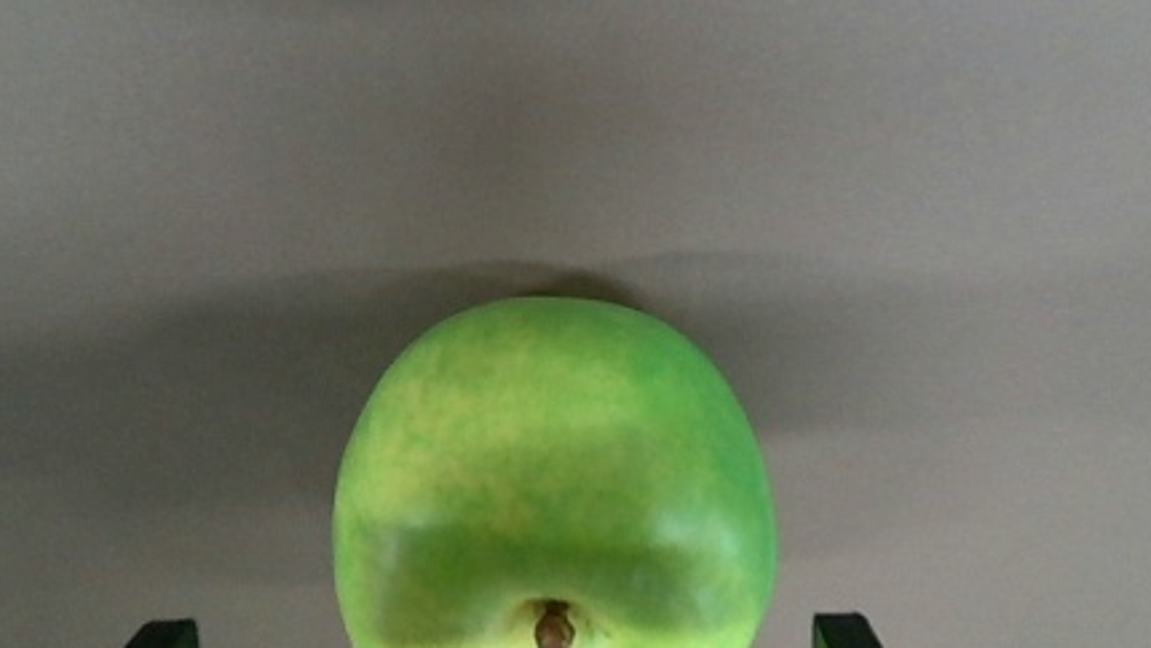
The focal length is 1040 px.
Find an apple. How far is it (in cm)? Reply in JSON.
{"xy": [555, 534], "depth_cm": 16.7}
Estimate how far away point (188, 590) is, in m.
0.250
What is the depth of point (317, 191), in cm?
20.7
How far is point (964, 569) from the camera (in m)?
0.252
